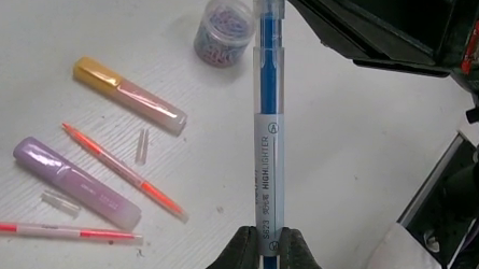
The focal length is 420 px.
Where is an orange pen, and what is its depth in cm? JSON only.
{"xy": [108, 159], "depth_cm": 40.1}
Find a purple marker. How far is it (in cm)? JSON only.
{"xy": [33, 156], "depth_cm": 36.4}
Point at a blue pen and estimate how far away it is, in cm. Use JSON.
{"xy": [268, 54], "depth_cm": 12.7}
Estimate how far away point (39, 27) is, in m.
0.418
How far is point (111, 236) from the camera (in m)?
0.379
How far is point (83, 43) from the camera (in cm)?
43.2
